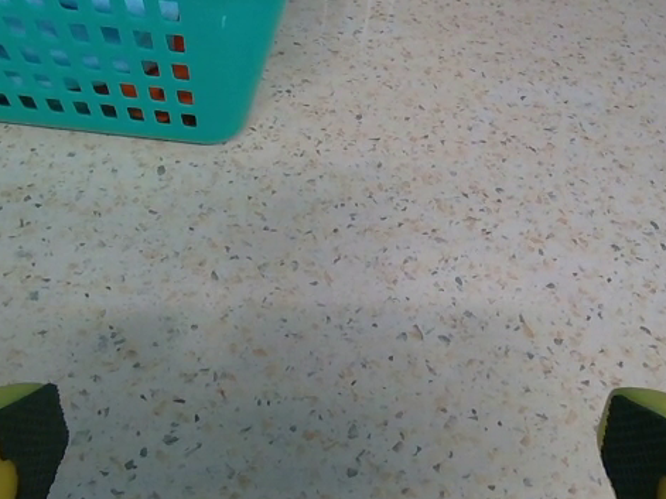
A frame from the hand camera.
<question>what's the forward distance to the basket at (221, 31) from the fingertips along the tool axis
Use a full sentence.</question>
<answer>Moving straight along its axis, the tool tip reaches the level of the basket at (221, 31) after 11.6 cm.</answer>
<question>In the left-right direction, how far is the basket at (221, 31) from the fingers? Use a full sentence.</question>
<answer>The side-to-side move that centers the gripper on the basket at (221, 31) is 3.5 cm to the left.</answer>
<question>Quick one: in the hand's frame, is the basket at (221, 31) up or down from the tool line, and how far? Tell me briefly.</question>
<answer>Move the gripper 4.5 cm up.</answer>
